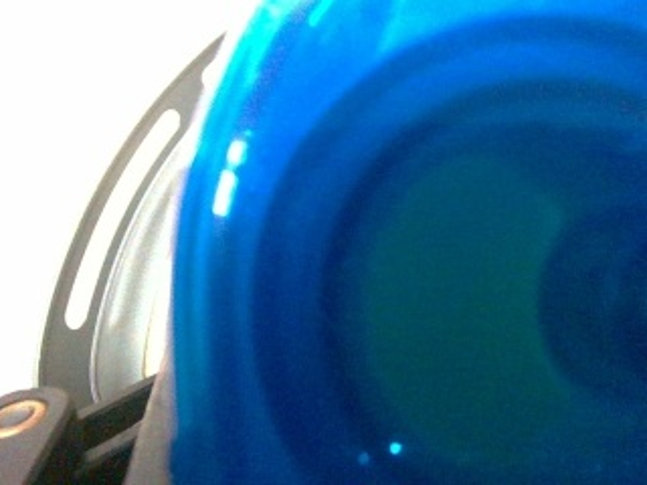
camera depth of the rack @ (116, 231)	23 cm
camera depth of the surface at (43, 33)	27 cm
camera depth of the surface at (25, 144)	26 cm
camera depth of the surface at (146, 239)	23 cm
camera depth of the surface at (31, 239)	24 cm
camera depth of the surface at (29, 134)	26 cm
